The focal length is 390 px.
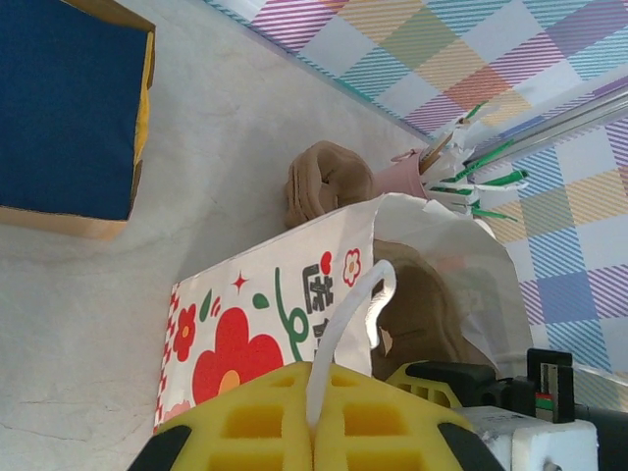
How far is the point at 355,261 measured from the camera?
14.4 centimetres

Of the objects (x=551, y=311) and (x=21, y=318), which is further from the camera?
(x=551, y=311)

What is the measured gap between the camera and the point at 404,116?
2.492 ft

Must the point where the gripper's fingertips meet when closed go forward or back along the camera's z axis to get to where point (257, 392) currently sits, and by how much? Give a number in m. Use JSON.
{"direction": "back", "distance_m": 0.019}

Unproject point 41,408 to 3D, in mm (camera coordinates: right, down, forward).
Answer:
(-198, 128, 283)

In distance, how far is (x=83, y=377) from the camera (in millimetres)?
305

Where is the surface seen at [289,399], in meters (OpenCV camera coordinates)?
(-0.003, 0.030, 0.071)

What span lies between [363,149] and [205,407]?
1.965 ft

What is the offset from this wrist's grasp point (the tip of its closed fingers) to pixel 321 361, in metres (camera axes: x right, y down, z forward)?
(0.002, -0.010, -0.016)

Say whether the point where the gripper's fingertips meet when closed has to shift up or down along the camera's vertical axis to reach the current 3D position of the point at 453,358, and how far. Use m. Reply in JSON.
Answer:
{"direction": "down", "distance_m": 0.036}

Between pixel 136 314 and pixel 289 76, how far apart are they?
1.301ft

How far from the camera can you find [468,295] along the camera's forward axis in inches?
9.16

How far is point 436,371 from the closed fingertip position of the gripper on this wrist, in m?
0.118

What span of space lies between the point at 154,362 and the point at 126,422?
0.167 ft

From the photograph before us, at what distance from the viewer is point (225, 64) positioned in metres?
0.489

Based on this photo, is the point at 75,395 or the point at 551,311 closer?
the point at 75,395

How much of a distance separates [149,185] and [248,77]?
0.221 meters

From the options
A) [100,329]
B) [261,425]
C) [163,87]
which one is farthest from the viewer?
[163,87]

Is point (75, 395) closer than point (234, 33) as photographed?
Yes

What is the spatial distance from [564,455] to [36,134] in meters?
0.371

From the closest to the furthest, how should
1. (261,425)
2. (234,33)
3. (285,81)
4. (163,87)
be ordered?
(261,425)
(163,87)
(234,33)
(285,81)

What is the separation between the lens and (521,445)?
0.362 ft

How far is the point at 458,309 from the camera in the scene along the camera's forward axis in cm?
23.5

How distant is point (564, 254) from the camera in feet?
2.418

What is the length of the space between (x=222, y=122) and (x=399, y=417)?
0.446 m

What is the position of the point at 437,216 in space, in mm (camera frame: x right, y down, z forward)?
(66, -10, 197)

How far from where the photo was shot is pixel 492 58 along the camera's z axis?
2.046 feet
